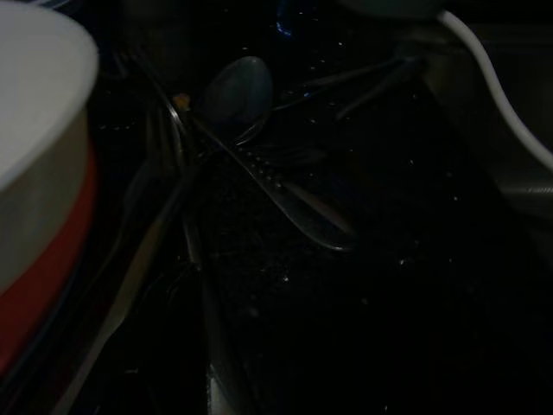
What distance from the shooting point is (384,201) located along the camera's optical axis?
0.139 metres

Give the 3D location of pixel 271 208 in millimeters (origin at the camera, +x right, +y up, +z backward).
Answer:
(-3, -1, -130)

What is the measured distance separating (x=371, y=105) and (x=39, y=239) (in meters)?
0.181

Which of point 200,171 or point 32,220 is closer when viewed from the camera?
point 32,220

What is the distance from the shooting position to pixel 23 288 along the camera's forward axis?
0.308 ft

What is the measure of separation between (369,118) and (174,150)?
0.114 m

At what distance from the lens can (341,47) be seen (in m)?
0.263

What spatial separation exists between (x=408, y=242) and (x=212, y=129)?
0.305ft

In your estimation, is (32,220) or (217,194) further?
(217,194)

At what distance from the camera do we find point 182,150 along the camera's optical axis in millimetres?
143

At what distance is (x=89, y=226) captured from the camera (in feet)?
0.384

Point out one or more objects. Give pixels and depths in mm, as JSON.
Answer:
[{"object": "fork", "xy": [294, 195], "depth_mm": 134}, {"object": "spoon", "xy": [238, 91], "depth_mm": 170}]

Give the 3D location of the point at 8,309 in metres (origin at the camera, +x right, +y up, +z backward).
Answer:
(-0.072, -0.027, -0.092)

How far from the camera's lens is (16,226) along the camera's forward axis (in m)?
0.083

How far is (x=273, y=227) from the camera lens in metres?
0.126

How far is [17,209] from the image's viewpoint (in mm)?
80

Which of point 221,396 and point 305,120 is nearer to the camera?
point 221,396

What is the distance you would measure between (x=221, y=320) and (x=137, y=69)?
14.2cm
